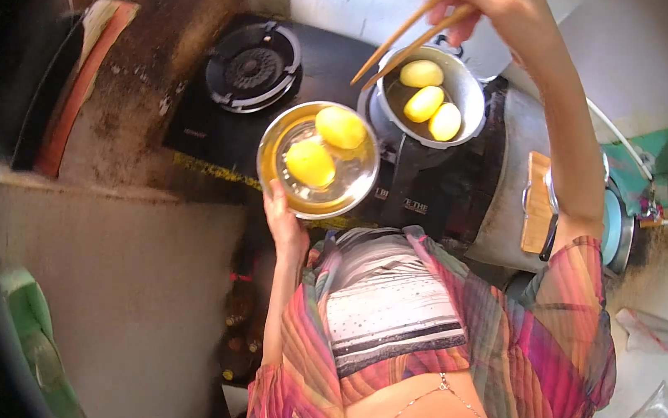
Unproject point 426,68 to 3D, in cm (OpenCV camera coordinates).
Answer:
(18.0, -28.6, 43.6)

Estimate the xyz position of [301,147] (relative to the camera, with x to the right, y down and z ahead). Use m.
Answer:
(-0.050, -0.090, 0.371)

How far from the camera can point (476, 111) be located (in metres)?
0.43

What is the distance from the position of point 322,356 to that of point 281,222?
201mm

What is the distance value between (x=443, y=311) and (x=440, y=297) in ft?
0.05

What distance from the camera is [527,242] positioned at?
52.7 cm

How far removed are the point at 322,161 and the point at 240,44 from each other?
49.0cm

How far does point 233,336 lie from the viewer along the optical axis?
3.545ft

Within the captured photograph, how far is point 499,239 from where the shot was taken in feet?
1.78

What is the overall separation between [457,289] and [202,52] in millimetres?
803

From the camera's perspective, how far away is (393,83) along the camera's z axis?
0.49 metres

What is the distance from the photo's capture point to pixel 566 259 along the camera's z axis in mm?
179

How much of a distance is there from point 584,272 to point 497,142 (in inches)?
20.19

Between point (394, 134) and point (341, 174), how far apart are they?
16.9 centimetres

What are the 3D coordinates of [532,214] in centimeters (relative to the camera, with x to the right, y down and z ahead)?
(53.1, 1.9, 53.5)

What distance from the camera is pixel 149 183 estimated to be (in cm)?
60.2

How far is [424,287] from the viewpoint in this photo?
0.24 metres

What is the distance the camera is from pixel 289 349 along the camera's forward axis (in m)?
0.23
